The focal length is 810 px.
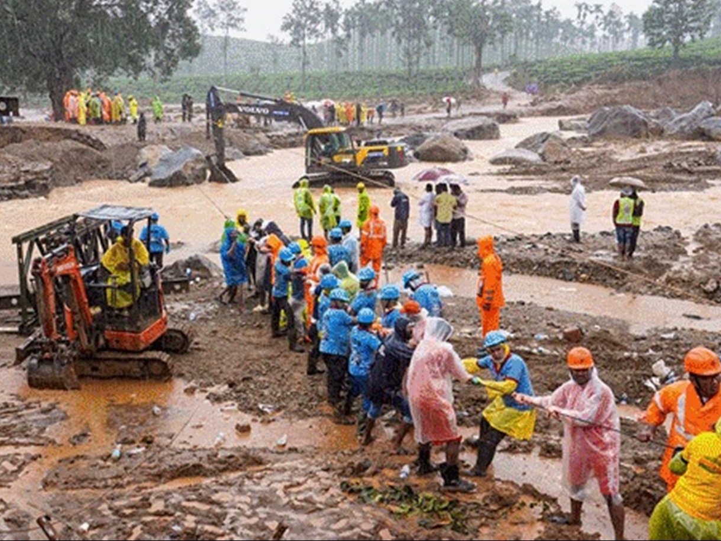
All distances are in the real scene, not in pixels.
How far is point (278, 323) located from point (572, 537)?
20.6ft

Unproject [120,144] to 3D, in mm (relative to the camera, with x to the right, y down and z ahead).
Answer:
(-10037, -5279, 33647)

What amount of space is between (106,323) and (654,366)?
664 centimetres

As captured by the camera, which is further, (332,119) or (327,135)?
(332,119)

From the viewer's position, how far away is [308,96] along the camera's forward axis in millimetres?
79292

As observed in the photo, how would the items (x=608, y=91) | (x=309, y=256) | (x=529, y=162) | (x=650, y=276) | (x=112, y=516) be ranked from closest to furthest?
(x=112, y=516) < (x=309, y=256) < (x=650, y=276) < (x=529, y=162) < (x=608, y=91)

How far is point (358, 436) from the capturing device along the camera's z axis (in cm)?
813

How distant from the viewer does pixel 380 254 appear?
14228 mm

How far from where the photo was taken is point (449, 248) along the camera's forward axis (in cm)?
1723

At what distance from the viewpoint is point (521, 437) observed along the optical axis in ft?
22.1

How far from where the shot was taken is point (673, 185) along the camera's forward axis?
26386mm

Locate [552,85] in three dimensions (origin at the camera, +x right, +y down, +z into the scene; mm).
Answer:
(17105, -16497, 71883)

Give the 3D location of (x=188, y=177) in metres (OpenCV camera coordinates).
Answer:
(-6.16, -3.34, 28.90)

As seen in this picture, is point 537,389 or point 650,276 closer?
point 537,389

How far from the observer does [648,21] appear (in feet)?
230

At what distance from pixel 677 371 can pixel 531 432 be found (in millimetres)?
3759

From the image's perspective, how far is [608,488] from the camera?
5.78 meters

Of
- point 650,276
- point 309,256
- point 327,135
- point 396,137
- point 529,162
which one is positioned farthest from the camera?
point 396,137

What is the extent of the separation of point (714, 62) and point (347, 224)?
63.9 metres

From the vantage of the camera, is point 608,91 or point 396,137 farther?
point 608,91

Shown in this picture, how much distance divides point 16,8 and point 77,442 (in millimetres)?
35159

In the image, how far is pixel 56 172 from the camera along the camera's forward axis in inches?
1175

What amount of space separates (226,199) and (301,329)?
641 inches
